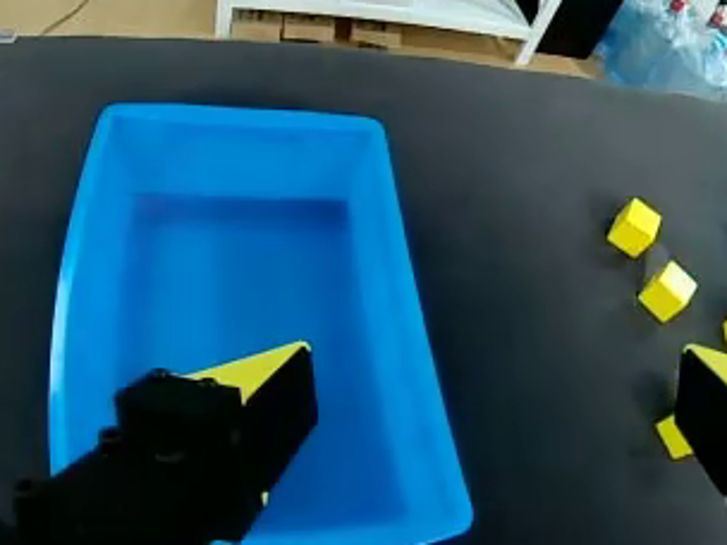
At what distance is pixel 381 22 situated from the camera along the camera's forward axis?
1.58 meters

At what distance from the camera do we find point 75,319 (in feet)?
0.69

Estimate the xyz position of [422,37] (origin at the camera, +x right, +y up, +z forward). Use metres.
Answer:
(0.189, 0.846, 1.672)

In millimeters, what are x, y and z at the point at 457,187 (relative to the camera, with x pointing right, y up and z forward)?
(71, 64, 369)

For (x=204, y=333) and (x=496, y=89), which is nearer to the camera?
(x=204, y=333)

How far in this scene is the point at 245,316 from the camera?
0.950 feet

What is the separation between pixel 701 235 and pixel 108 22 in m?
1.75

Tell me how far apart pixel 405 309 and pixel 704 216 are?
1.206 feet

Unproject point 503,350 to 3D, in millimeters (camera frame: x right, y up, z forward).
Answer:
(86, -51, 309)

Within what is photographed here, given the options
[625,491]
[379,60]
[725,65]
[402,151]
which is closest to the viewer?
[625,491]

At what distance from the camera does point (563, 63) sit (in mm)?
1816

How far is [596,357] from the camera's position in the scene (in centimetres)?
31.7

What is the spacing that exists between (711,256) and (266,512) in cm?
42.3

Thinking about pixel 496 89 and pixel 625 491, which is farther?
pixel 496 89

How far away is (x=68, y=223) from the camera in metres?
0.29

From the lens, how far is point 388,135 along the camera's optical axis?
0.38 metres

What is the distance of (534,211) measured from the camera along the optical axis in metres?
0.37

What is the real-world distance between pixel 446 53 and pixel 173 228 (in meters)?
1.58

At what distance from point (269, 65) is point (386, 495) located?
1.085ft

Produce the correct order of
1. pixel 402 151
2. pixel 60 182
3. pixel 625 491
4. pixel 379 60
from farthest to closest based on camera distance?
pixel 379 60
pixel 402 151
pixel 60 182
pixel 625 491

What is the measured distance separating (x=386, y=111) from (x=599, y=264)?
21.0 cm

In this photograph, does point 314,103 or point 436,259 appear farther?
point 314,103

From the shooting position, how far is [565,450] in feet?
0.92
